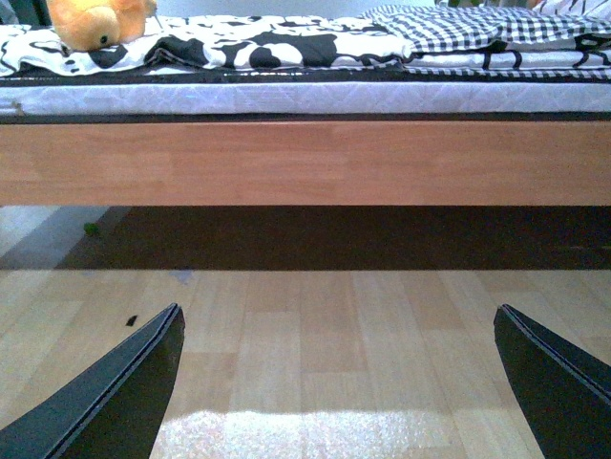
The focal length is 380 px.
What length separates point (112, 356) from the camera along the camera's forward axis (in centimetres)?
7.9

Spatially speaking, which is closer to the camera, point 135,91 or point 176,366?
point 176,366

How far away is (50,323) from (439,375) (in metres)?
0.865

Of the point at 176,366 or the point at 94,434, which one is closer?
the point at 94,434

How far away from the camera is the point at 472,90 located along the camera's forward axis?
0.718 meters

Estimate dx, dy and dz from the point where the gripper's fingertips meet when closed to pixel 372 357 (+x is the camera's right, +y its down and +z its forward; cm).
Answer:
(13.3, 23.4, 68.8)

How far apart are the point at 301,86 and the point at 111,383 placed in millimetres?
707

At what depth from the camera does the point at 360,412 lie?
0.676m

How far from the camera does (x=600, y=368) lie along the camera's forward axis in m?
0.075

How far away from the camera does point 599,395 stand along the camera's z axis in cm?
7.0

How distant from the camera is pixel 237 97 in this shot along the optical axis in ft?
2.352

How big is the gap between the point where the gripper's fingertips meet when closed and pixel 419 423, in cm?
66.0

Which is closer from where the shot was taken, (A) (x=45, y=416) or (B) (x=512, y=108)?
(A) (x=45, y=416)

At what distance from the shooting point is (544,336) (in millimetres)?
85

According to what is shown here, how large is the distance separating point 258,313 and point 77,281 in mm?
500

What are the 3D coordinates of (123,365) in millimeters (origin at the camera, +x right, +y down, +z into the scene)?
(-37, 27, 76)

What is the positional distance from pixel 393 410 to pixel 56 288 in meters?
0.867

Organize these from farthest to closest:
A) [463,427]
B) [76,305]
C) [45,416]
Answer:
[76,305] → [463,427] → [45,416]

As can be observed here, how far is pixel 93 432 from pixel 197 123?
2.354ft

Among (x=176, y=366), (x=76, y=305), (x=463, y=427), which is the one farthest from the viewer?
(x=76, y=305)

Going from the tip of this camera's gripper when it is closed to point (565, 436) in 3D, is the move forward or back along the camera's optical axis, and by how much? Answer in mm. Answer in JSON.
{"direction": "back", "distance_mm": 22}

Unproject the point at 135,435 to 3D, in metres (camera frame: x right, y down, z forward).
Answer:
(-0.036, 0.042, 0.079)

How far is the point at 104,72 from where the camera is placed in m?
0.730

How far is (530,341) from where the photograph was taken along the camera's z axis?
8.6 centimetres

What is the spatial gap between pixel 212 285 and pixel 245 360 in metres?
0.262

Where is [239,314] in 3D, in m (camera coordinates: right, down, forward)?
(-0.156, 0.190, 0.897)

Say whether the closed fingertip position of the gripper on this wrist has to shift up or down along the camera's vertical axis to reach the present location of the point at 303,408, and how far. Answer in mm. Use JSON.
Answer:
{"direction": "down", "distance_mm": 295}
